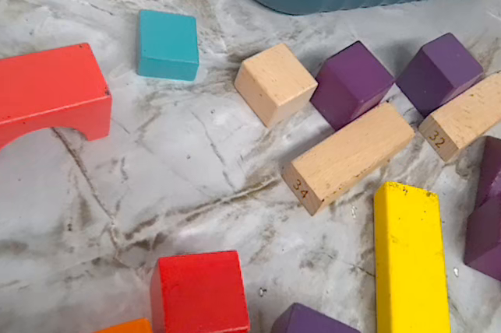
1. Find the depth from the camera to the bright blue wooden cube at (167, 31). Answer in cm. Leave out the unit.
25.3
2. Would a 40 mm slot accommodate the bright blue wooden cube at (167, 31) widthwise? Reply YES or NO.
YES.
